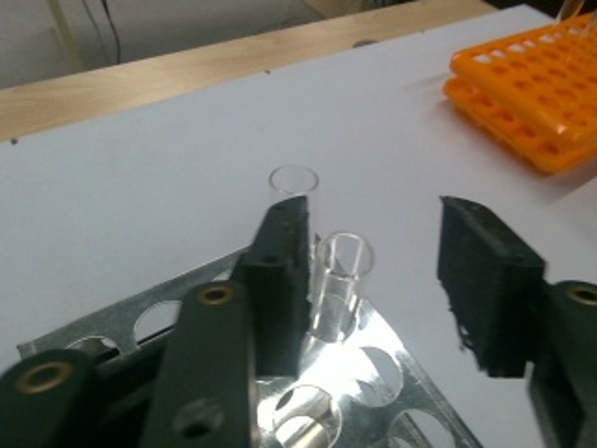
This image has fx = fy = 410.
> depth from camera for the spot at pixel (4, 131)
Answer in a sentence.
Relative to the camera, the spot at pixel (4, 131) sits at a depth of 32.8 centimeters.
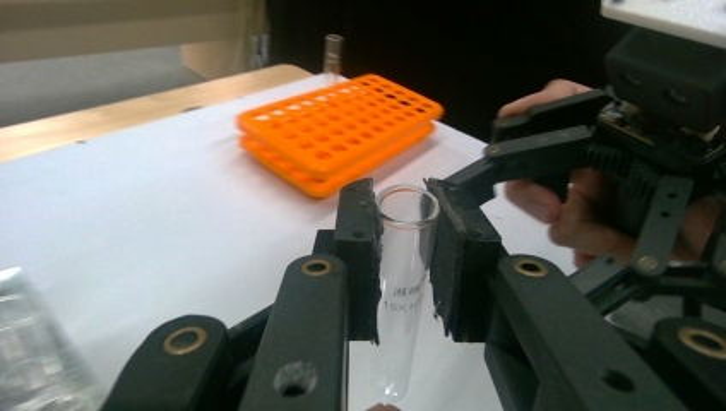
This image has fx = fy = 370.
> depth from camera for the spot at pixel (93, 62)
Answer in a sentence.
Relative to the camera, the spot at pixel (93, 62) sits at a depth of 196.7 centimeters.
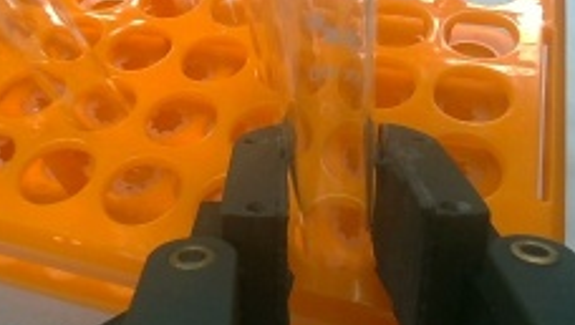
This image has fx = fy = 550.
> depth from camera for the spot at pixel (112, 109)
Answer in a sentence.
Relative to the camera, the spot at pixel (112, 109) sits at a depth of 14.1 centimeters.
